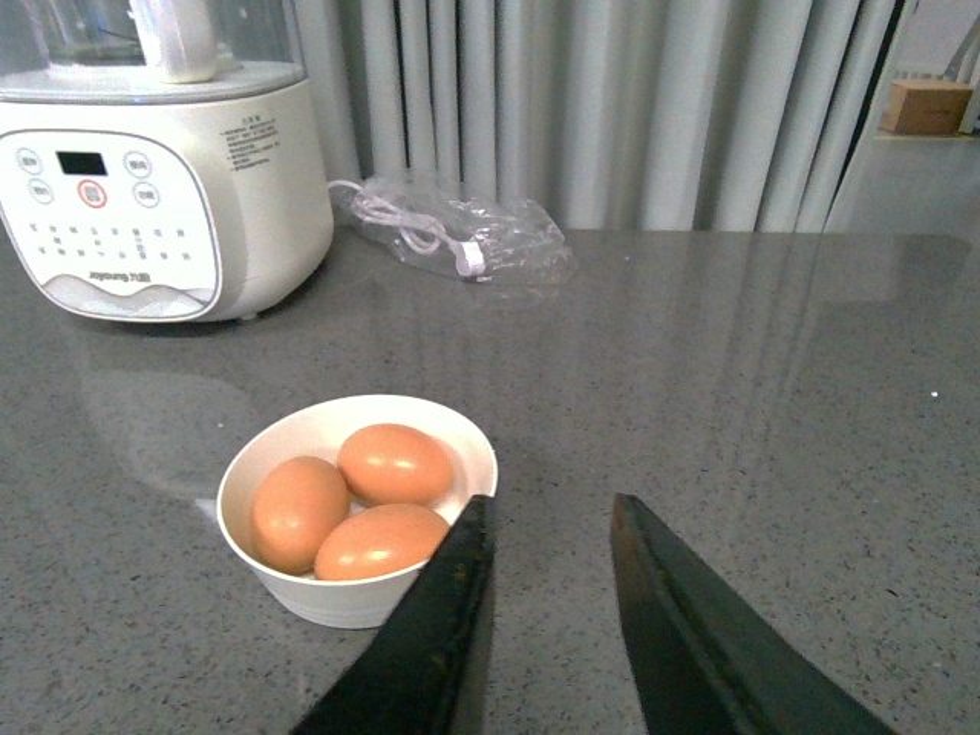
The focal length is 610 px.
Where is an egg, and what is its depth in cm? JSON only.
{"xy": [383, 539], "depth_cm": 23.7}
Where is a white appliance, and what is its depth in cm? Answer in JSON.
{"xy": [164, 198], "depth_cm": 39.0}
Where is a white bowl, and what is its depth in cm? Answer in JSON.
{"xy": [359, 604], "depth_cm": 22.9}
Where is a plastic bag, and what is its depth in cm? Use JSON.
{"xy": [440, 228], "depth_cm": 56.9}
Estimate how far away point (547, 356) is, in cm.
44.4
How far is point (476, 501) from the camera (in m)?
0.094
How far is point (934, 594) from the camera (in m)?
0.268
